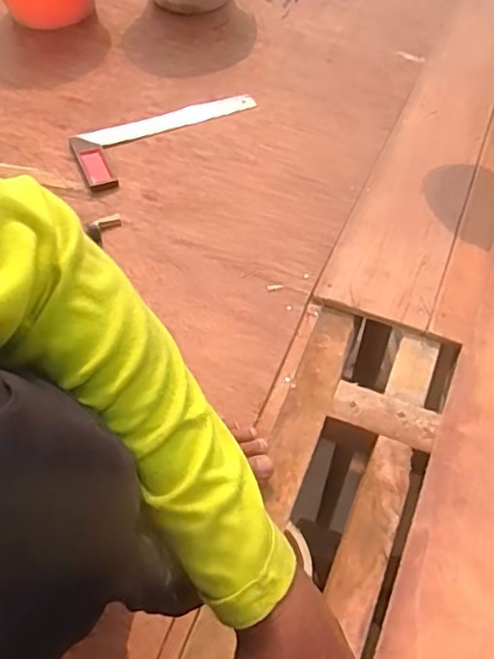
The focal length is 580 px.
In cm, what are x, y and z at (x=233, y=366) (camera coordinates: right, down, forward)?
(-1.6, 4.3, 67.6)

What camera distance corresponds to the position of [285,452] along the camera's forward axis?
0.61 metres

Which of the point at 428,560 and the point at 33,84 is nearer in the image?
the point at 428,560

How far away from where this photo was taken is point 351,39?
3.600 feet

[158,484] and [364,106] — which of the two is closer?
[158,484]

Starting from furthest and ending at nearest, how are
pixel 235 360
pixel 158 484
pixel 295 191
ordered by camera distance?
1. pixel 295 191
2. pixel 235 360
3. pixel 158 484

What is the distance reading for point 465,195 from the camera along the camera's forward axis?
820mm

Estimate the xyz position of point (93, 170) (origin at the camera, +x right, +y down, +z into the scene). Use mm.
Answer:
(-230, -238, 854)

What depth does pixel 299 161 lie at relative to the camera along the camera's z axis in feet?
2.88

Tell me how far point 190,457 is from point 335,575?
0.34 m

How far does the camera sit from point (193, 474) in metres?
0.28

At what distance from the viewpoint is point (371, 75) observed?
101.2 centimetres

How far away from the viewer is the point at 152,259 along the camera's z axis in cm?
75.8

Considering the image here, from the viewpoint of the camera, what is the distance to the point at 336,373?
0.68m

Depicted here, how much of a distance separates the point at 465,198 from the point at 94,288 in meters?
0.69

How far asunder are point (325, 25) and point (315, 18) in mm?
29

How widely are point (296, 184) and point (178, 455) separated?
645mm

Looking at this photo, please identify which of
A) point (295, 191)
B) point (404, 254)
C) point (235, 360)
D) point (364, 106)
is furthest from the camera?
point (364, 106)

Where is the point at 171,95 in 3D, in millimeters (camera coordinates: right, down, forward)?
(-130, -401, 978)

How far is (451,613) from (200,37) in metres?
1.03

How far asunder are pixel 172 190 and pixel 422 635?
0.63 meters

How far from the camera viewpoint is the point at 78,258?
262 mm
